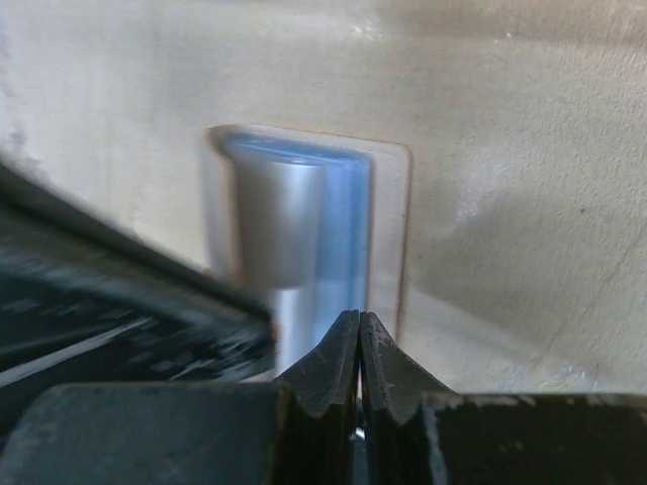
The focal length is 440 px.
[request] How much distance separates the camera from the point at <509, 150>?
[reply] I'd estimate 12.7 centimeters.
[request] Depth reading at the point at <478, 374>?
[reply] Looks like 15.8 centimeters.
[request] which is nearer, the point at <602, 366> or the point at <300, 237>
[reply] The point at <602, 366> sits closer.
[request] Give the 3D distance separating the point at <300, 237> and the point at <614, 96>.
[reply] 12.2 centimeters
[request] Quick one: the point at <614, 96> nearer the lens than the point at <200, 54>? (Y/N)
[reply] Y.
